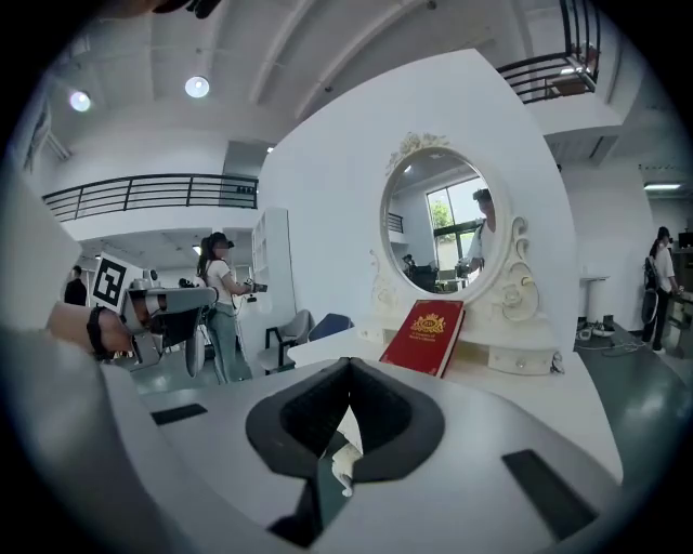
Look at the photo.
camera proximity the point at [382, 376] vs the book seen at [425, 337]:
The point at [382, 376]
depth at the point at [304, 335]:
134.9 cm
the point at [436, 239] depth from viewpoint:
57.5 cm
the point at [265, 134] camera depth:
341.6 cm
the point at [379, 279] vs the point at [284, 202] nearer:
The point at [379, 279]
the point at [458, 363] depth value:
40.3 cm
